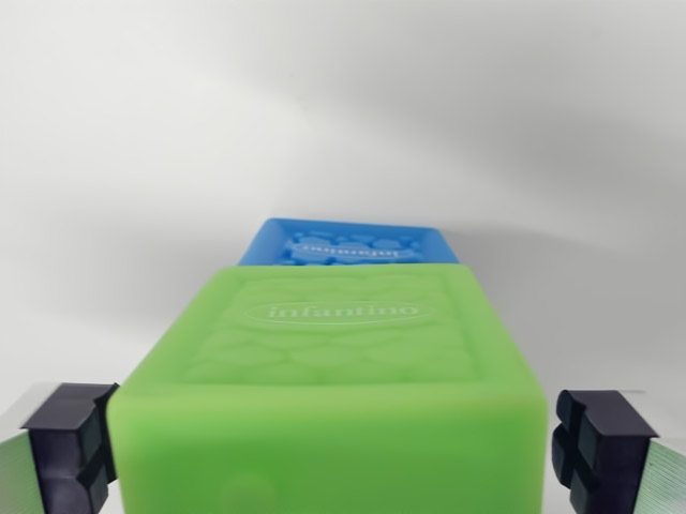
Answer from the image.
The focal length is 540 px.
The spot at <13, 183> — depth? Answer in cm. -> roughly 16.2 cm
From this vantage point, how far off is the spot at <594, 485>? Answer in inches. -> roughly 3.8 in
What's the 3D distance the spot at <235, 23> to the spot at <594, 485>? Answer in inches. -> roughly 5.5 in
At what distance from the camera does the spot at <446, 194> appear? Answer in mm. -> roughly 163 mm
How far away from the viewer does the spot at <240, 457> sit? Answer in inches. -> roughly 2.8 in
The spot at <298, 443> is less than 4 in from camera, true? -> yes
